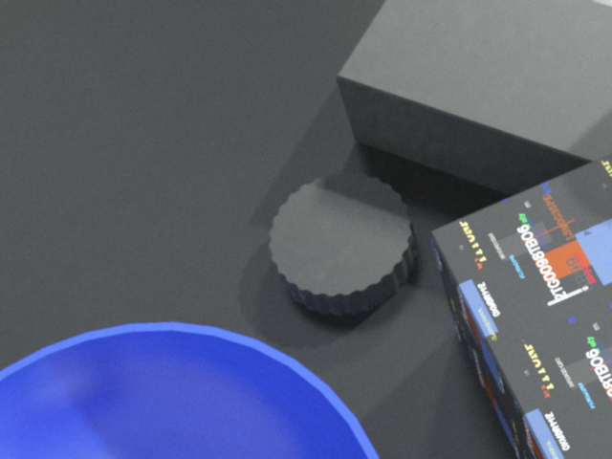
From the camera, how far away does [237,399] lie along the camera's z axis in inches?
21.86

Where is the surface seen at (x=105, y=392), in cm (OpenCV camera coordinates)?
(-7.1, 5.8, 56.7)

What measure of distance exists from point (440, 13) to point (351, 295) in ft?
0.370

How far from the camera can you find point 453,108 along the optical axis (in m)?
0.579

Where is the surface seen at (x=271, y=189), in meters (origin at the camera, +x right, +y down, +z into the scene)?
(-0.014, -0.016, 0.629)

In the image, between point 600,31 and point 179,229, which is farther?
point 179,229

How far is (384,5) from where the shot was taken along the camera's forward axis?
0.612m

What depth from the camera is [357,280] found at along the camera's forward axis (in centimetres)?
58.2

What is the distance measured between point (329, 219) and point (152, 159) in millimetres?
91

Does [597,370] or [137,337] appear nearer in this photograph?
[597,370]

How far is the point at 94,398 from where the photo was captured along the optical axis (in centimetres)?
56.7

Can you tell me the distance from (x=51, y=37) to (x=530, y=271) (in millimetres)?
280

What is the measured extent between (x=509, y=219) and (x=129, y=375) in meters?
0.146

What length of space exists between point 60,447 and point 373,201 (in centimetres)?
14.6

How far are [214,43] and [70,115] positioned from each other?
0.068m

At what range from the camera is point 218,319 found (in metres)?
0.603

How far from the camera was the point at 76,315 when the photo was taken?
617 millimetres

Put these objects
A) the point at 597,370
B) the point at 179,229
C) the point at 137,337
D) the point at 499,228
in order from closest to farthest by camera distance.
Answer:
the point at 597,370
the point at 499,228
the point at 137,337
the point at 179,229

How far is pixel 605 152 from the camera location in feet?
1.824

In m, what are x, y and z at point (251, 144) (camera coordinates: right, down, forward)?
(-0.022, -0.034, 0.643)

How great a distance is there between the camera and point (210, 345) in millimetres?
552

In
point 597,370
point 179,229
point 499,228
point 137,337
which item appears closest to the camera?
point 597,370
